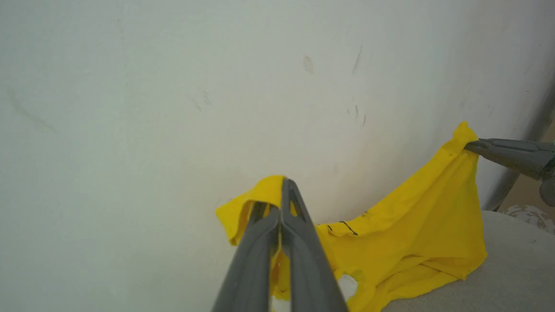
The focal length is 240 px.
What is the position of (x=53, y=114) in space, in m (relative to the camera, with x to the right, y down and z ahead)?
(-0.138, -0.026, 0.144)

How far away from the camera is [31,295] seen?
190 mm

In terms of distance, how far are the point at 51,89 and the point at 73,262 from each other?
5.53 inches

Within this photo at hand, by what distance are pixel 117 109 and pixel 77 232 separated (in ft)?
0.34

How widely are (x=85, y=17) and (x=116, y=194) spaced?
0.411 ft

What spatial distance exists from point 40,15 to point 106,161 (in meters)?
0.10

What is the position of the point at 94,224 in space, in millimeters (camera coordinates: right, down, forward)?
(-142, 53, 185)

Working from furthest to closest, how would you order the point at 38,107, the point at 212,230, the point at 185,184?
1. the point at 212,230
2. the point at 185,184
3. the point at 38,107

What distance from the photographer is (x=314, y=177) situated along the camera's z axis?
26.8cm

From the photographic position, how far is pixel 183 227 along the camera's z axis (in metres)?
0.22

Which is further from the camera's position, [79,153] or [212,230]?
[212,230]

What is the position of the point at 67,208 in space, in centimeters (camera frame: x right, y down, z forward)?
(-15.2, 3.8, 17.1)

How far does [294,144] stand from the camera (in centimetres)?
23.5

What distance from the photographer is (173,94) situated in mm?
169

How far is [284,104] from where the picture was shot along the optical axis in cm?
21.6

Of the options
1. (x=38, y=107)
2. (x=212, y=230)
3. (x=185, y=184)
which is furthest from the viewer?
(x=212, y=230)

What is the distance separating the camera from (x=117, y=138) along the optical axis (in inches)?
6.48

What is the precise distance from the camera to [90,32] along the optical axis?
15.7cm

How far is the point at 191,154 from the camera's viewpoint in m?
0.19

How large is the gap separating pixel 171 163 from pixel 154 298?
0.523ft

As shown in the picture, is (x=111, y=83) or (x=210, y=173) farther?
(x=210, y=173)

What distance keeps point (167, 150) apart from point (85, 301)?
16.9 centimetres

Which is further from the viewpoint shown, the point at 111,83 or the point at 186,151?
the point at 186,151
